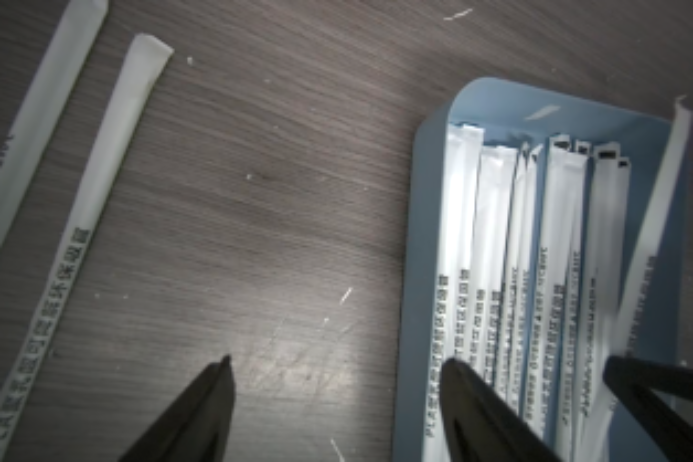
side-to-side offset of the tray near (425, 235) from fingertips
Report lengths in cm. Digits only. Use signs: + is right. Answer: 5.0
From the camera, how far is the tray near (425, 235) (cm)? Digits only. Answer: 16.2
